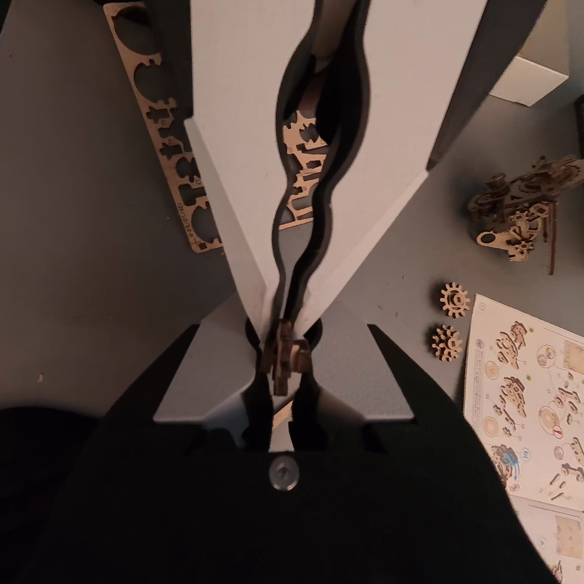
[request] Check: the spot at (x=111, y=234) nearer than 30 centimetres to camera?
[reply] Yes
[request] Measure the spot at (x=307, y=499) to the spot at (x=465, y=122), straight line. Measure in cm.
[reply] That's roughly 8.9 centimetres.
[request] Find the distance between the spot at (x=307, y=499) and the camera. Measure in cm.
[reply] I'd say 4.6 centimetres.
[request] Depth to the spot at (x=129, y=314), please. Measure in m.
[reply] The depth is 0.161 metres.
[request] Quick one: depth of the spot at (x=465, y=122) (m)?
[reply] Close to 0.063 metres.
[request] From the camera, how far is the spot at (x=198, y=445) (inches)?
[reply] I'd estimate 2.4 inches.
